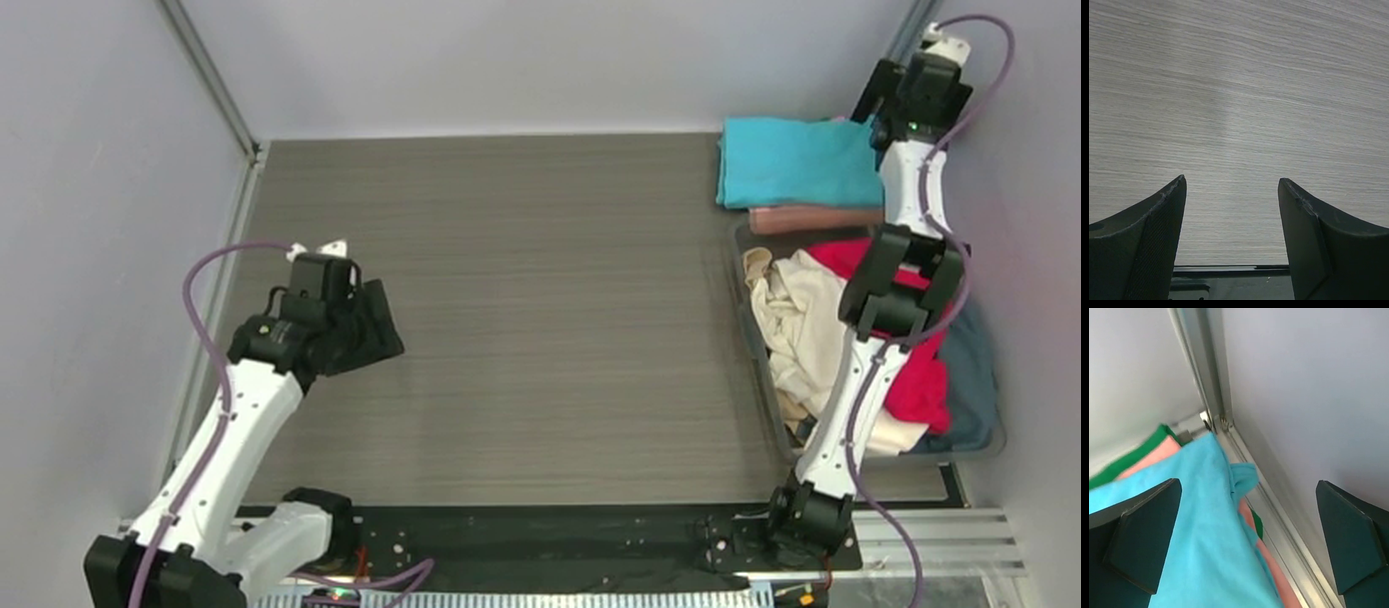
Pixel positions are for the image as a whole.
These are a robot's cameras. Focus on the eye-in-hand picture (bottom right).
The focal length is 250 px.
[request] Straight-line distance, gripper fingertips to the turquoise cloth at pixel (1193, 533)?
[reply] About 0.101m straight-line.
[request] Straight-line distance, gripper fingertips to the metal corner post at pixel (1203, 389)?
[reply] About 0.150m straight-line.
